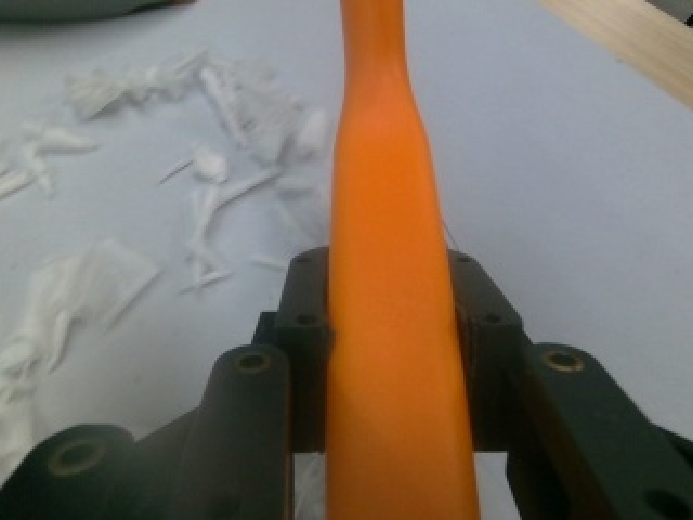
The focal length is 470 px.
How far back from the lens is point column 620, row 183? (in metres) I'd estimate 0.193 metres.
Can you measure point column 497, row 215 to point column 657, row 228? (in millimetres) approx 62 millimetres
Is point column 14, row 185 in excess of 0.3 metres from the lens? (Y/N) N
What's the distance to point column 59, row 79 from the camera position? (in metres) About 0.205 metres from the camera.
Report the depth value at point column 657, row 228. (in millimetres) Point column 657, row 228 sits about 182 millimetres away.
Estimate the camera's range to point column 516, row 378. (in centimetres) It's 7.2 centimetres away.
